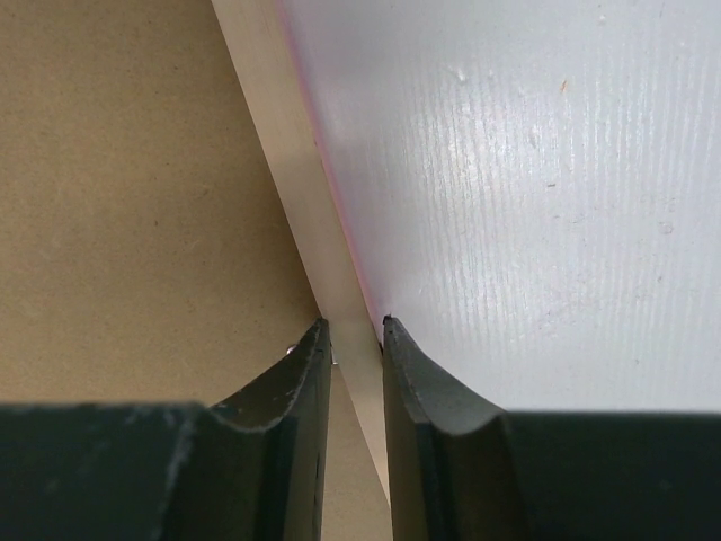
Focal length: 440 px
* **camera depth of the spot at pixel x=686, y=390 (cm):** 16.8
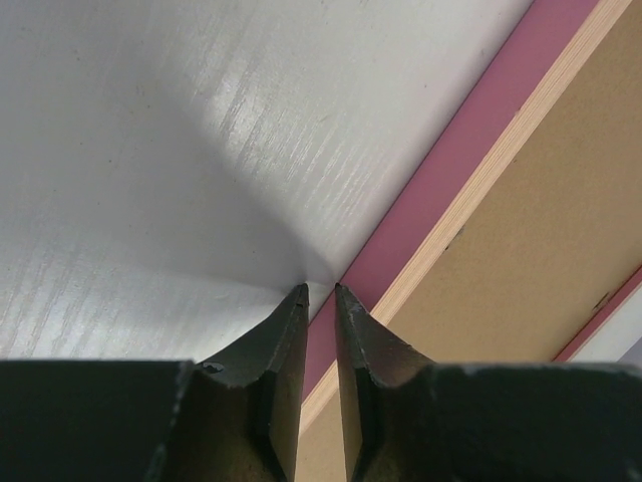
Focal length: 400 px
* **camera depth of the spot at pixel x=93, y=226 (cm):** 9.7
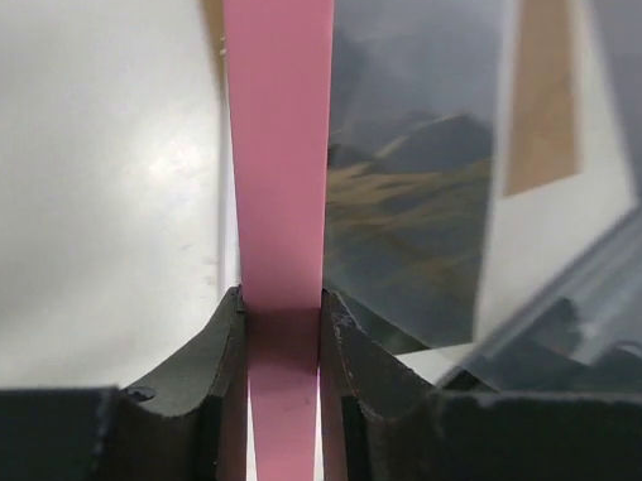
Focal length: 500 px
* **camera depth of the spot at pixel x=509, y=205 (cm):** 53.4
